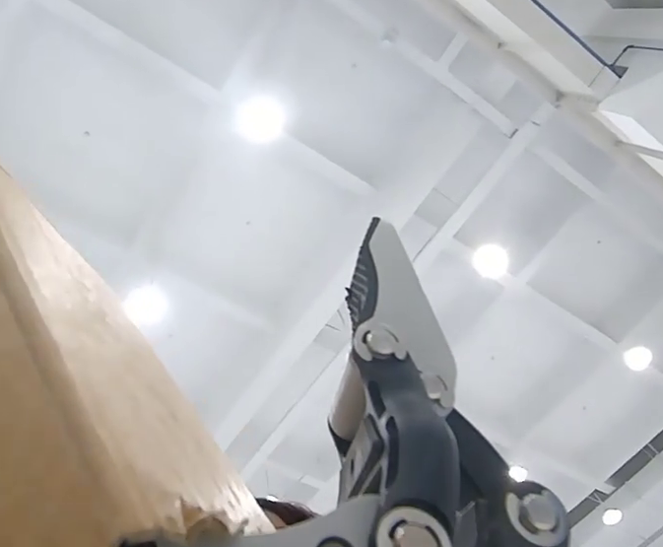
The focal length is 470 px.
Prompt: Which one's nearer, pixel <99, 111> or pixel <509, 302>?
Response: pixel <99, 111>

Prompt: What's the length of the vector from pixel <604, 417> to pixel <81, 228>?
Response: 8.71 meters

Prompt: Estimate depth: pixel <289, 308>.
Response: 7.55 meters

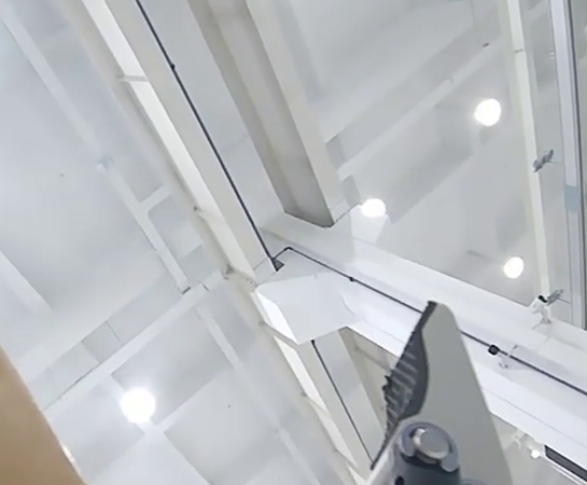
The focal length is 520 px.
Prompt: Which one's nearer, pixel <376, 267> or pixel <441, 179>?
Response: pixel <376, 267>

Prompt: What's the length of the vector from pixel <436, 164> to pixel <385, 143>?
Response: 1.07 meters

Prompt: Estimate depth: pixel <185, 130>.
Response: 5.23 meters

